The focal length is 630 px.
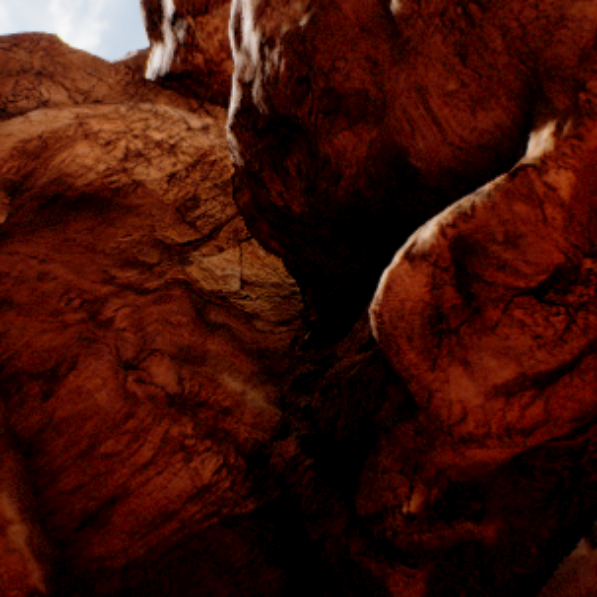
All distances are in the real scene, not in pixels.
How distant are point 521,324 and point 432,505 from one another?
128 inches

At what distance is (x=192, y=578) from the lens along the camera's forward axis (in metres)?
14.0

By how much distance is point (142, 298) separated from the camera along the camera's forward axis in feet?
52.1

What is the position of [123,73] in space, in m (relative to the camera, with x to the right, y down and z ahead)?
(-8.25, -10.49, 28.61)

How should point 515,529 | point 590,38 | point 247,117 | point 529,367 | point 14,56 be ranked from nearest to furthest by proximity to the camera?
point 590,38
point 529,367
point 515,529
point 247,117
point 14,56

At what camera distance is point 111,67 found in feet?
94.2

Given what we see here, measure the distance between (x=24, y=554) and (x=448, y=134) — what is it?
1216cm

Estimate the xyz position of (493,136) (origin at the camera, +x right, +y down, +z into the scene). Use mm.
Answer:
(2643, -2237, 8954)

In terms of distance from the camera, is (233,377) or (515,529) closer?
(515,529)

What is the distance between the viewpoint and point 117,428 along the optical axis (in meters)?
14.2

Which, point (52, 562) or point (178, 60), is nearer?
point (52, 562)

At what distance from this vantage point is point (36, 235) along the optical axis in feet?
53.2

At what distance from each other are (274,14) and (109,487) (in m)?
10.5

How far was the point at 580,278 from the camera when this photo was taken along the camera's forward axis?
8.43 meters

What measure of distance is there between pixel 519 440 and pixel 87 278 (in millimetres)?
11063

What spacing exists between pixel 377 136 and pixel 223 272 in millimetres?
8556

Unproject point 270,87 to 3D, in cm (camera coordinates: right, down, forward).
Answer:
(-55, -387, 1150)

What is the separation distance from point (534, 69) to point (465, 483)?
5.96 m

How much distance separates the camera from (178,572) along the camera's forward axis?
14050mm

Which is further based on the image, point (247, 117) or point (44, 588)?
point (44, 588)

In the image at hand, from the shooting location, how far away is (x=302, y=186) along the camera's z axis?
514 inches

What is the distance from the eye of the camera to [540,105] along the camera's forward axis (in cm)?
821

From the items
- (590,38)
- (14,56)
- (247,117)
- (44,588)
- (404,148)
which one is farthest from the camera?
(14,56)
